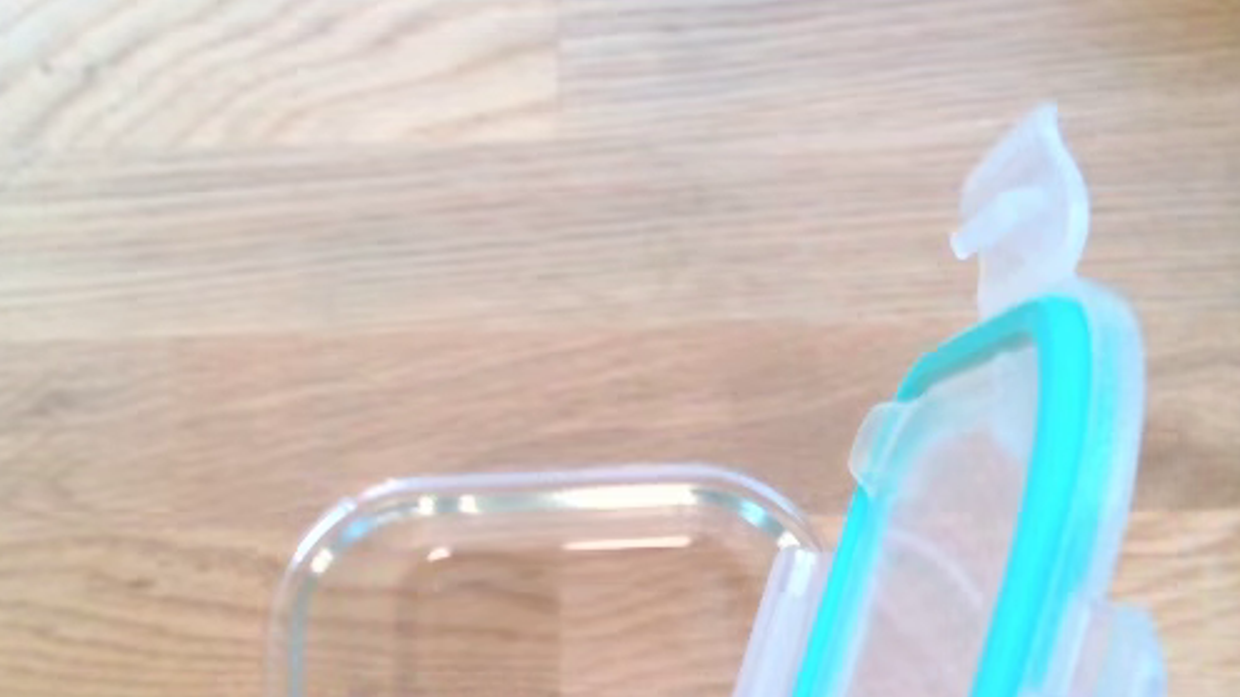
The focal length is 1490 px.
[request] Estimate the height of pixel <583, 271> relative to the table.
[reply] 0 millimeters
